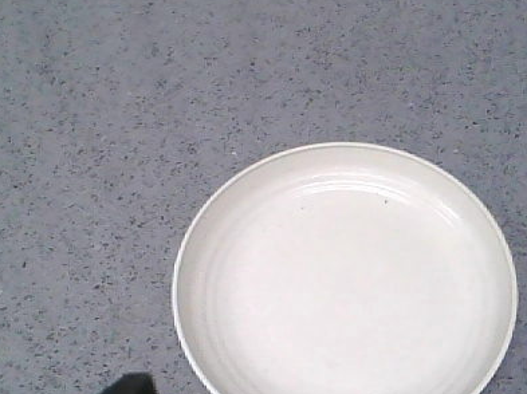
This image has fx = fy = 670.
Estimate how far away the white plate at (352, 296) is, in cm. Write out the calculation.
Actual size ≈ 19.4 cm
Edges: (172, 296), (516, 296)
Size in the image = 516 - 172 = 344 px
Depth = focal length · actual size / size in the image = 670 · 19.4 / 344 = 37.8 cm
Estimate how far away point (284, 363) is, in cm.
37.3
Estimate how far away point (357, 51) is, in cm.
52.0
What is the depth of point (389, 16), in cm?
54.4
